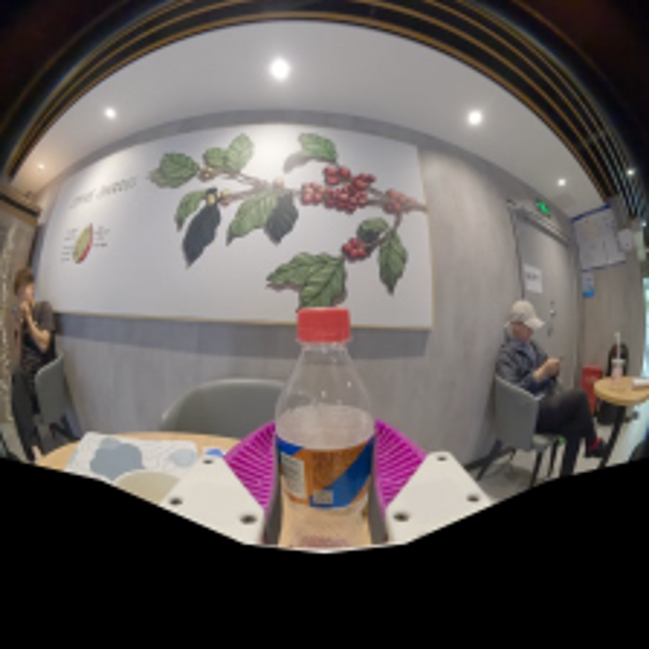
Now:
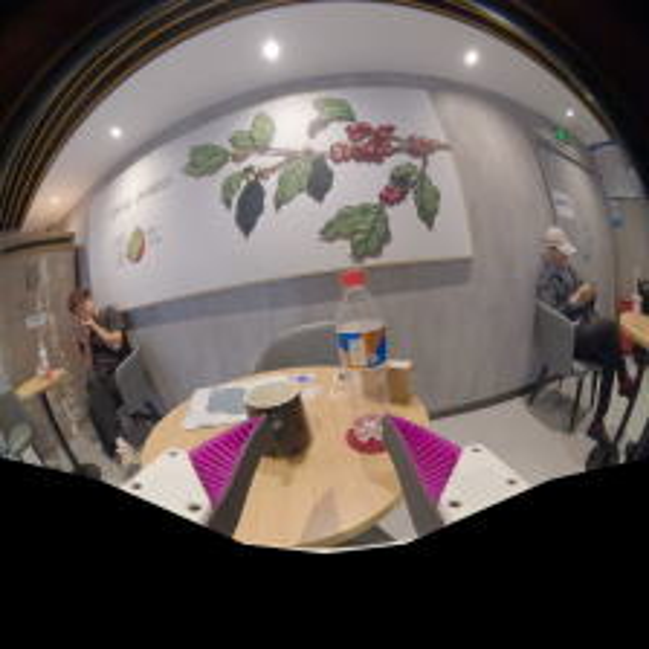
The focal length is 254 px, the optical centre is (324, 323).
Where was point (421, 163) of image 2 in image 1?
[394, 221]
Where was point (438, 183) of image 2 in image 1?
[408, 245]
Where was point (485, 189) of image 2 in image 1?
[455, 258]
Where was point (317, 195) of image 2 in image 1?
[275, 235]
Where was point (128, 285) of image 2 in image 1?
[67, 285]
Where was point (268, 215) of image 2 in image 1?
[217, 246]
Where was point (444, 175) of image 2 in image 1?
[416, 237]
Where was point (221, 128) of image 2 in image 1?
[200, 141]
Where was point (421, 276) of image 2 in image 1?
[372, 344]
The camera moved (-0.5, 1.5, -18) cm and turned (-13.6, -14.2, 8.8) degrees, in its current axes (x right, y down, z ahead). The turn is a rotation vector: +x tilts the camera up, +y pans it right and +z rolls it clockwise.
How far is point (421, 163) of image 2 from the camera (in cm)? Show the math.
In image 1: (394, 221)
Lens distortion: too large to triangulate
Estimated depth: about 116.6 cm
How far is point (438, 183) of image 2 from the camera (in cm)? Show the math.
In image 1: (408, 245)
Lens distortion: too large to triangulate
Estimated depth: about 118.6 cm
